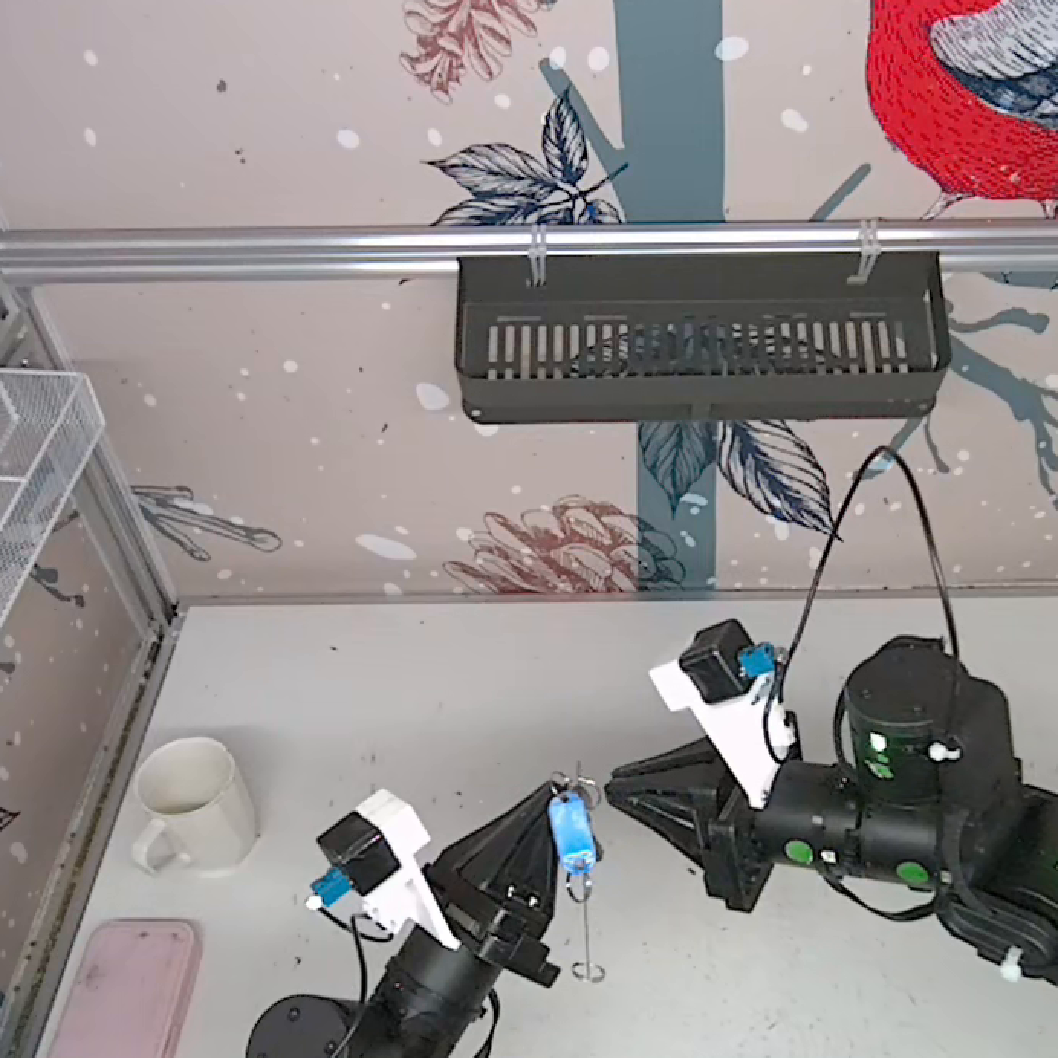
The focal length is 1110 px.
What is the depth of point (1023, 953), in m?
0.50
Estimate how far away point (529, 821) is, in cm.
64.7
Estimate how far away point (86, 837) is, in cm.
112.0
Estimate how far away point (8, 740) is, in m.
1.03
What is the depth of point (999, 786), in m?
0.52
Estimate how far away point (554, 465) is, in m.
1.17
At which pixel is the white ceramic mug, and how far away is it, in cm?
(188, 789), 100.9 cm
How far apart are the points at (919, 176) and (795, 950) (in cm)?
67.4
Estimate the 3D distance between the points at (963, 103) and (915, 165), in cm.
5.9
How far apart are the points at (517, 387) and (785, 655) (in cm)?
50.7
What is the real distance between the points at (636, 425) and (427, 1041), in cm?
71.4
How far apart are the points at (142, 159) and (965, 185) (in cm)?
69.6
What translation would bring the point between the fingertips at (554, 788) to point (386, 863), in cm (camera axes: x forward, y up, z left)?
-8.3, -3.2, 8.2
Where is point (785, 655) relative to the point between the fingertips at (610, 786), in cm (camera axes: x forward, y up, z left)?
-10.0, 7.4, -8.8
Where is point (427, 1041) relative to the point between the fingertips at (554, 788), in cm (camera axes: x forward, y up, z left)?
-4.3, -13.8, 6.8
